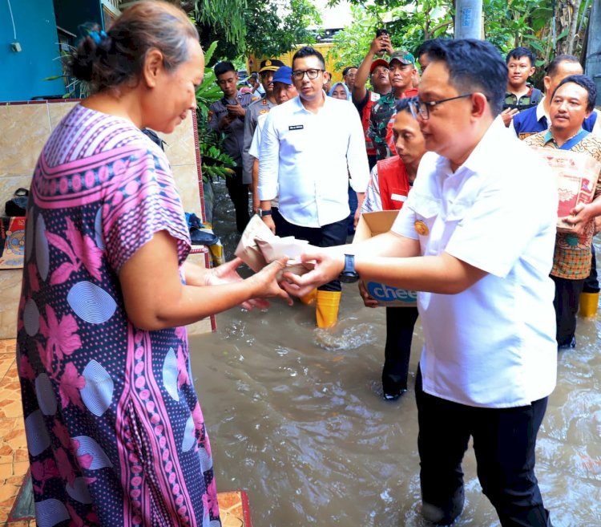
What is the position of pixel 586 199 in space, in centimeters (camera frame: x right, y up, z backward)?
(179, 40, -369)

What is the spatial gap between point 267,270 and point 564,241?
9.22 feet

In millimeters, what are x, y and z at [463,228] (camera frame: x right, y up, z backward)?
(478, 103, -1724)

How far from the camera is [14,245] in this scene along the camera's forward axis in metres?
4.46

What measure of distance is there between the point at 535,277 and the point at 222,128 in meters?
6.07

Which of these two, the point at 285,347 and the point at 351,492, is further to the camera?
the point at 285,347

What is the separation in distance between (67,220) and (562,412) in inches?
126

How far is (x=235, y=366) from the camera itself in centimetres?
423

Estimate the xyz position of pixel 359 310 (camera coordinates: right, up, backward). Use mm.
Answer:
(522, -419, -5219)

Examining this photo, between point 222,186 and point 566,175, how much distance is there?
31.6 feet

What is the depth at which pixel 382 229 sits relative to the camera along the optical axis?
2992mm

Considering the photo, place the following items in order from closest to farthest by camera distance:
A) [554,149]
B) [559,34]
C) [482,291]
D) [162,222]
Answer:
1. [162,222]
2. [482,291]
3. [554,149]
4. [559,34]

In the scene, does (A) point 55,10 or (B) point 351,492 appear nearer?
(B) point 351,492

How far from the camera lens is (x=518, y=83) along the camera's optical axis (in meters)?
5.49

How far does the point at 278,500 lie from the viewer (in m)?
2.85

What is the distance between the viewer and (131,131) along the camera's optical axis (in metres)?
1.36

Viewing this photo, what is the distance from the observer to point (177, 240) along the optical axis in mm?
1345

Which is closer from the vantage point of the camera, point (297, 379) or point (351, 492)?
point (351, 492)

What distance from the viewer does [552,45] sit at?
1465 cm

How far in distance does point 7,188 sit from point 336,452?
3.25 metres

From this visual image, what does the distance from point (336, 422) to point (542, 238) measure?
205cm

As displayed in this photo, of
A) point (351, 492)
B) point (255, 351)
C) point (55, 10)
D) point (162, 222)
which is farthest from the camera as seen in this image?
point (55, 10)

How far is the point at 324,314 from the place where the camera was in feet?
15.9
